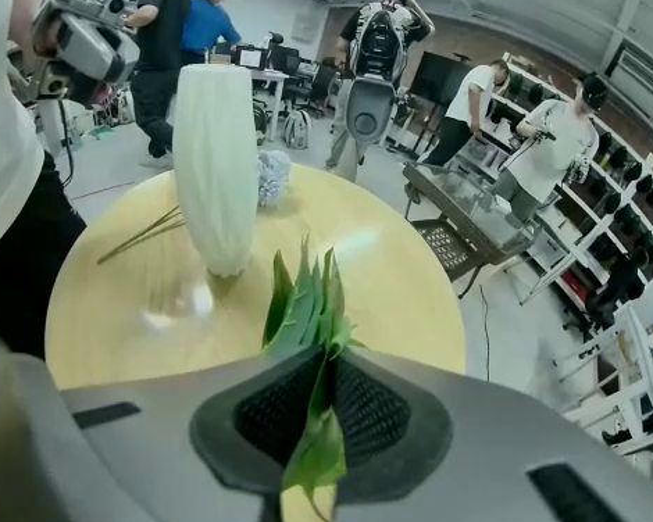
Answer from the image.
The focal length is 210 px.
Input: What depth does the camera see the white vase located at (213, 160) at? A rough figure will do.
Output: Looks like 12 cm.
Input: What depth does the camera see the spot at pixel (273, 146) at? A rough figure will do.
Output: Looks like 213 cm.
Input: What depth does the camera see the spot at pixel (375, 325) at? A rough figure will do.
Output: Looks like 26 cm.
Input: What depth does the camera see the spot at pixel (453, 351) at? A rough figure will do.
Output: Looks like 26 cm.
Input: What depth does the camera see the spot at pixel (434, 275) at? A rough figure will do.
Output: Looks like 35 cm.
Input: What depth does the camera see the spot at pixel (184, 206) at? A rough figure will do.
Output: Looks like 16 cm.
